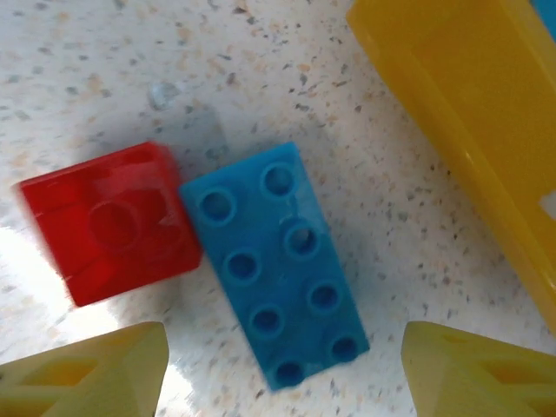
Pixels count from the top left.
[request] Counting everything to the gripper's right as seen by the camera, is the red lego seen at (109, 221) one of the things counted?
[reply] No
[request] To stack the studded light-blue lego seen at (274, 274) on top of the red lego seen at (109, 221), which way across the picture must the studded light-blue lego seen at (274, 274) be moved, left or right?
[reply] Left
